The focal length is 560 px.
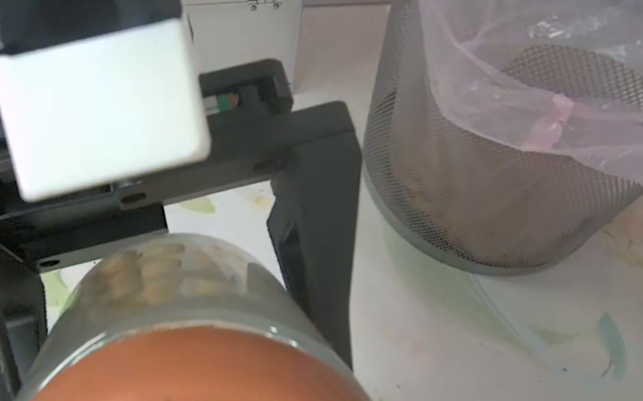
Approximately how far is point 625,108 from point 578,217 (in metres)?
0.14

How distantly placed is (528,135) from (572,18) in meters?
0.07

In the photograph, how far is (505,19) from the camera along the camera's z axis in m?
0.32

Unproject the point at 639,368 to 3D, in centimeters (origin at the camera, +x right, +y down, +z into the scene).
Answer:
(24.1, 12.3, 51.2)

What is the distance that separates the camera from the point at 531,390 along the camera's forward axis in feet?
1.60

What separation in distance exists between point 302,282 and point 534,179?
294 millimetres

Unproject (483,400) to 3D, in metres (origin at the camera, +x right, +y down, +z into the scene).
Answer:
(0.117, 0.144, 0.475)

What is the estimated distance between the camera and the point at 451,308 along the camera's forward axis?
0.51 m

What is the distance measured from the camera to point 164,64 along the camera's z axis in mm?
79

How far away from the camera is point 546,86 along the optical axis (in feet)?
1.09

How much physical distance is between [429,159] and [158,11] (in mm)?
389

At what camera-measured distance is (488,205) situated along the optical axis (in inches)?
17.94

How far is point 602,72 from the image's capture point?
1.036 feet

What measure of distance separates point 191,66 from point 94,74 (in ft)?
0.05

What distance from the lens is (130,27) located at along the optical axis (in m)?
0.08

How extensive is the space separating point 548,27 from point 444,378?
0.27 metres

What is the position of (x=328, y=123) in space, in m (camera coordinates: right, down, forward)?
(0.000, -0.020, 0.154)

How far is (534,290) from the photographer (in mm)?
532
